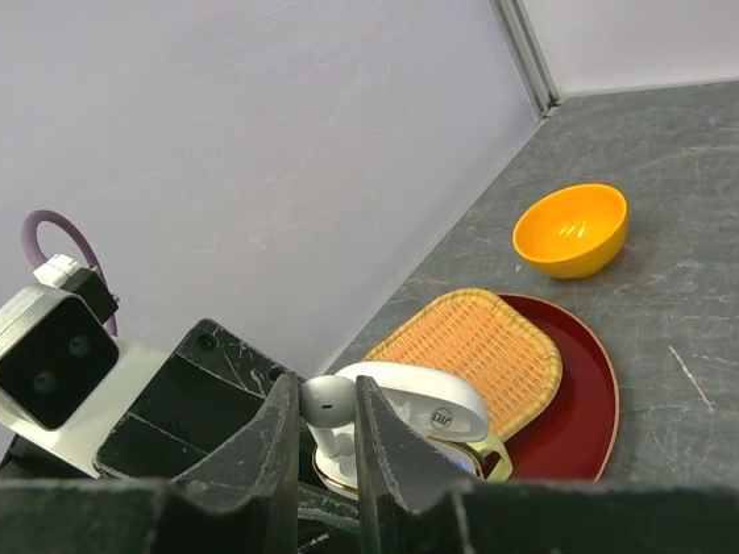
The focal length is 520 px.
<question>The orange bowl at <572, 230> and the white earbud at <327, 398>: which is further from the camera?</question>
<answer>The orange bowl is the more distant one.</answer>
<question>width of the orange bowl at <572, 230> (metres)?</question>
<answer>It's about 0.109m across.</answer>
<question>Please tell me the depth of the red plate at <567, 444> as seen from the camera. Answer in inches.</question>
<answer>Estimated at 16.9in.</answer>
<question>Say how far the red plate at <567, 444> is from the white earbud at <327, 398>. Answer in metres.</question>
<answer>approx 0.353m</answer>
